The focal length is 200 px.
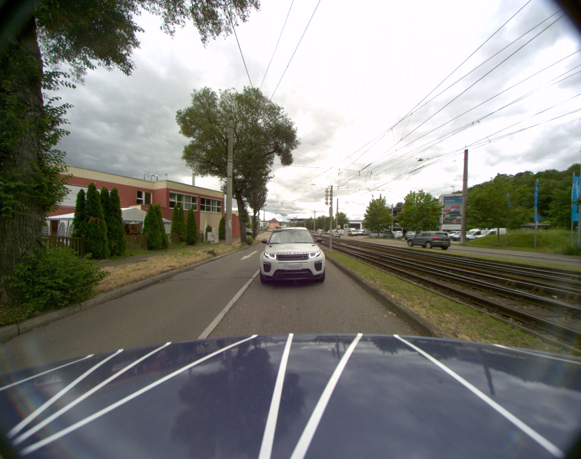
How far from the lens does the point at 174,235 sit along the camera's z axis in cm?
1594

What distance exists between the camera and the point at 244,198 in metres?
20.6

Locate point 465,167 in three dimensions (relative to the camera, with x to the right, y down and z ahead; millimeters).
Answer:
(20321, -7490, 23860)

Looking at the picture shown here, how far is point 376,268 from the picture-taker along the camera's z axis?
9279 millimetres

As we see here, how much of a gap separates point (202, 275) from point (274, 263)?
4269 mm

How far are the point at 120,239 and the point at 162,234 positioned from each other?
12.4 feet

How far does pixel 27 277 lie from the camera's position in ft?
11.8

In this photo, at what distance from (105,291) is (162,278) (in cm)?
176

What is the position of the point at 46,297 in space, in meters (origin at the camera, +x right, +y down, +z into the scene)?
(-4.53, 1.22, 3.77)

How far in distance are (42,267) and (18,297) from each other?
593mm

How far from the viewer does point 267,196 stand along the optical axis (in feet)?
89.7

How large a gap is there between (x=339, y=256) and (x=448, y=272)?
16.7 feet

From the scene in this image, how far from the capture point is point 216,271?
8.69 m

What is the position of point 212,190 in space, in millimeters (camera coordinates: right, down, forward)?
(-11089, -5758, 28574)

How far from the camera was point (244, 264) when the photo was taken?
34.0ft

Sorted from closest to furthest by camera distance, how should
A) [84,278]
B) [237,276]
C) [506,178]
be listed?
[84,278], [237,276], [506,178]

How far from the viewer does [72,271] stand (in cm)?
417

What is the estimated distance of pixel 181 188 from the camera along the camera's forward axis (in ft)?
80.9

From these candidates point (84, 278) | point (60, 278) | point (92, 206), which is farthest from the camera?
point (92, 206)

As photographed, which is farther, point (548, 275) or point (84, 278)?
point (548, 275)

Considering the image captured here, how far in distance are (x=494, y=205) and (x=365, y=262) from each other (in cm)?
2067

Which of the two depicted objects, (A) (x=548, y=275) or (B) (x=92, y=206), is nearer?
(A) (x=548, y=275)

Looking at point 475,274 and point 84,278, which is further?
point 475,274
